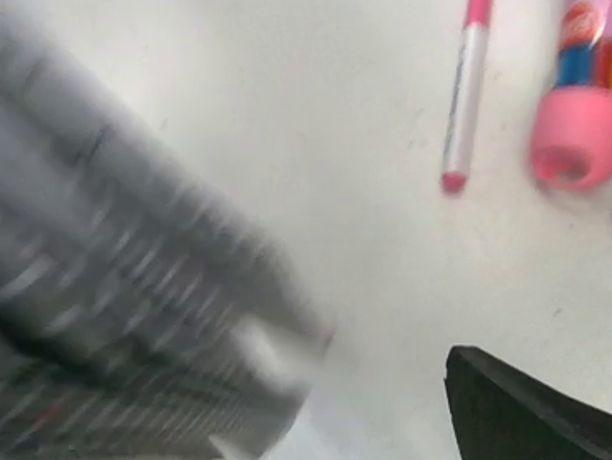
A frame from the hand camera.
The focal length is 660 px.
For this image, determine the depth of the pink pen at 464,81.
36.5 cm

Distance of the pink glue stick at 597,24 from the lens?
31.6 cm

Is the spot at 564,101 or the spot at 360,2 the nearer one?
the spot at 564,101

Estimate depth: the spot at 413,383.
34.0 cm

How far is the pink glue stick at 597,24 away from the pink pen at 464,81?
7.1 cm

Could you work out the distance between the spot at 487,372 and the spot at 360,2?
32.6 cm

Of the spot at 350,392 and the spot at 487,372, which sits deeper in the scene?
the spot at 350,392

